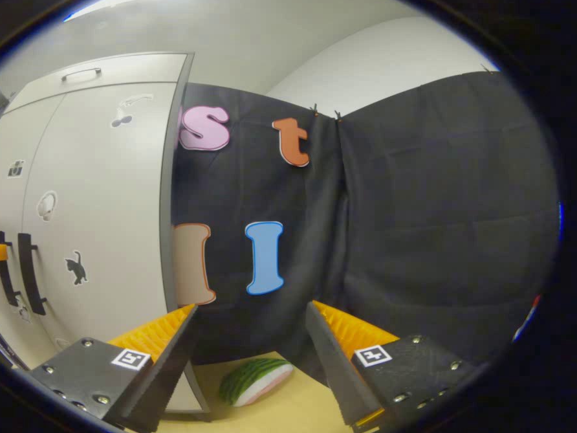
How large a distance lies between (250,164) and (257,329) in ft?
2.483

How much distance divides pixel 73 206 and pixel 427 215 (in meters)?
0.986

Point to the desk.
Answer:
(283, 419)

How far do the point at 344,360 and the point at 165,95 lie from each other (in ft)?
1.493

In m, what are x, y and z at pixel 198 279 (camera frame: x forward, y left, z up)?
(0.608, 0.291, -0.239)

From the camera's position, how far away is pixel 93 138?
19.3 cm

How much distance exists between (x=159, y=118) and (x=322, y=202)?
0.739 meters

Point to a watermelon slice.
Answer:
[255, 382]

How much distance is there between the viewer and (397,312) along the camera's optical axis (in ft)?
2.287

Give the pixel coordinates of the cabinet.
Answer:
(121, 66)

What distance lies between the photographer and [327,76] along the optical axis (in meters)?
1.239

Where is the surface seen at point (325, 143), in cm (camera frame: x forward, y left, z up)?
(97.1, -19.8, 41.1)

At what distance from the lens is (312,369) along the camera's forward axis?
0.887 meters

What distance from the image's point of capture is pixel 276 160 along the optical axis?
31.79 inches

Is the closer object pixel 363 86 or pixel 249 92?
pixel 249 92

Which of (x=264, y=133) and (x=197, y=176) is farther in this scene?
(x=264, y=133)

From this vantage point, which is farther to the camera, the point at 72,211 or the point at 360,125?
the point at 360,125

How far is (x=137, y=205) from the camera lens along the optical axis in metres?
0.230

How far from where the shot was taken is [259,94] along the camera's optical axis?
0.810 m

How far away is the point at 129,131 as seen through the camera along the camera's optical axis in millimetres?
229
